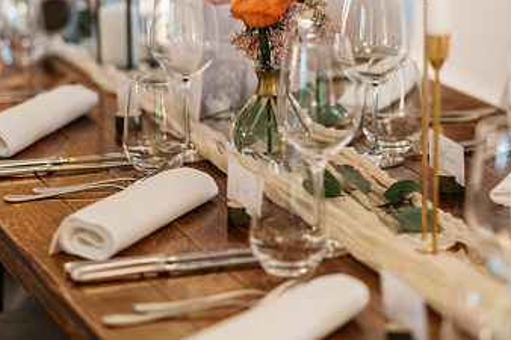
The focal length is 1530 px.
Between the dinner fork located at (x=92, y=185) and the silver fork located at (x=200, y=304), which is at greater depth? the dinner fork
